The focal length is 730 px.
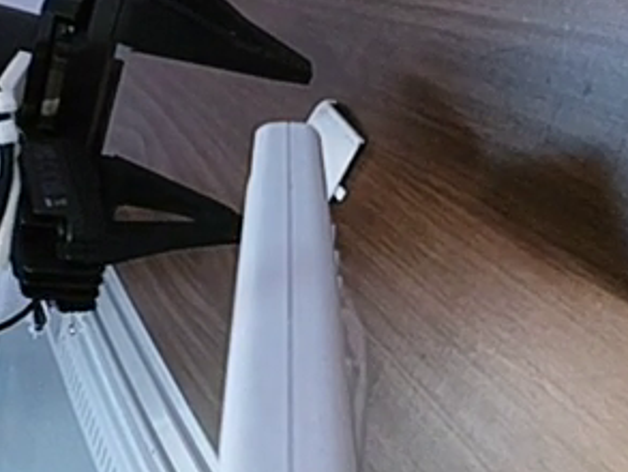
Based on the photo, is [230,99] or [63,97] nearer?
[63,97]

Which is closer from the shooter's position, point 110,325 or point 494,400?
point 494,400

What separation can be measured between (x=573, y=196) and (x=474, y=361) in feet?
0.205

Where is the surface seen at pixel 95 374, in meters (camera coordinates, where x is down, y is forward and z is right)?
(0.104, 0.518, -0.161)

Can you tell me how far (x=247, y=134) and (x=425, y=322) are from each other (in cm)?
15.9

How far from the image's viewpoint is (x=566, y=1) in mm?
210

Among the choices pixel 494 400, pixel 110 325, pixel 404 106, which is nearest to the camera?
pixel 494 400

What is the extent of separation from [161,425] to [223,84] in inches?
7.96

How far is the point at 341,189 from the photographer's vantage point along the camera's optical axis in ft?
0.972

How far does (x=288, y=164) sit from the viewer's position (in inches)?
5.75

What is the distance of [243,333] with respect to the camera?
102 mm

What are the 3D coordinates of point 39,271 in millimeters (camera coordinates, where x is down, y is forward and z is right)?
(11, 193, -76)

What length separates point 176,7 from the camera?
23.1 centimetres

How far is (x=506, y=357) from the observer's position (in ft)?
0.721

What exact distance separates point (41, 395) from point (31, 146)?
1.642 ft

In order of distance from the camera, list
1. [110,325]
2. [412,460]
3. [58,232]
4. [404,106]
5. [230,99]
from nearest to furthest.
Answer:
[58,232] < [412,460] < [404,106] < [230,99] < [110,325]

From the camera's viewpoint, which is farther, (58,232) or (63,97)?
(63,97)

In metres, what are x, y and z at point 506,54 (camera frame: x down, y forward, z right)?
(-0.059, 0.230, 0.064)

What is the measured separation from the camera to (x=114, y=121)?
54.6 centimetres

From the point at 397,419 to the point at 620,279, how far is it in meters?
0.102

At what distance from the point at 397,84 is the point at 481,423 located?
130 millimetres

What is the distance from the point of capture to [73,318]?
575 millimetres

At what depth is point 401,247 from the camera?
265 millimetres
